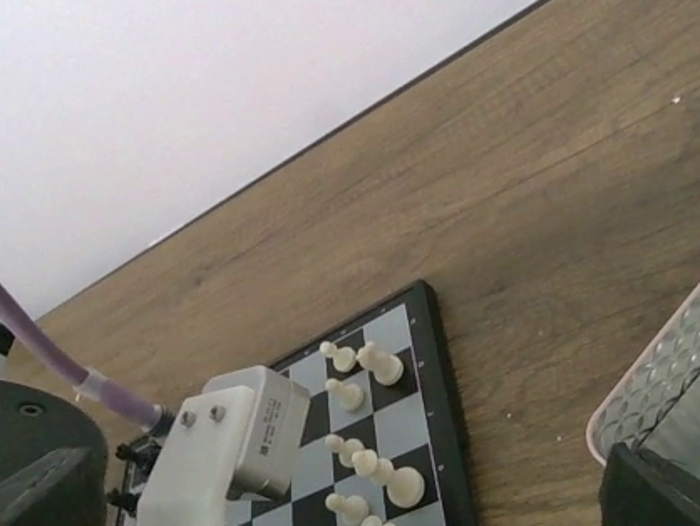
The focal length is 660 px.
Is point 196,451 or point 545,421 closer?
point 196,451

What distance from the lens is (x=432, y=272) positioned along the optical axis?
43.2 centimetres

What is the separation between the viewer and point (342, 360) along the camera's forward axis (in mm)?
408

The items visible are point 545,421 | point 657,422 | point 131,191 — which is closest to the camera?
point 657,422

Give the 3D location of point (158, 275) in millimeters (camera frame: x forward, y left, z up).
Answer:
(689, 203, -13)

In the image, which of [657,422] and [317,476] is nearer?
[657,422]

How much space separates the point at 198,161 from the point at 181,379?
9.46 inches

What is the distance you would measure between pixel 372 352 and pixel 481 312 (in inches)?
2.82

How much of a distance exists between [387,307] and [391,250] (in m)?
0.065

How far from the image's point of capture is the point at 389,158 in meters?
0.533

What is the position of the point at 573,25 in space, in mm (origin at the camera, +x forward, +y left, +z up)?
(475, -163, 173)

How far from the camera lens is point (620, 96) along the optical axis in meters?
0.409

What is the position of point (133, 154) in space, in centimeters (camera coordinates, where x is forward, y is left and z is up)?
(67.1, 22.5, 11.2)

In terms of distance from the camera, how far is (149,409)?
24.6 centimetres

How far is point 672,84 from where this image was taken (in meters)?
0.388

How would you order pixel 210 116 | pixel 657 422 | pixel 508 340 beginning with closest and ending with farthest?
pixel 657 422 → pixel 508 340 → pixel 210 116

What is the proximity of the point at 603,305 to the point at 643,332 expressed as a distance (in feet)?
0.088

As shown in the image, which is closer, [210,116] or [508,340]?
[508,340]

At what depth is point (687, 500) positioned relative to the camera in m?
0.074

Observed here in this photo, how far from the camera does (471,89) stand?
51.2cm

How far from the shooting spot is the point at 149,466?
48.2 centimetres

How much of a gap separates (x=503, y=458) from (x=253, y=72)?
1.368 ft

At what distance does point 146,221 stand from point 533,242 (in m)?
0.494
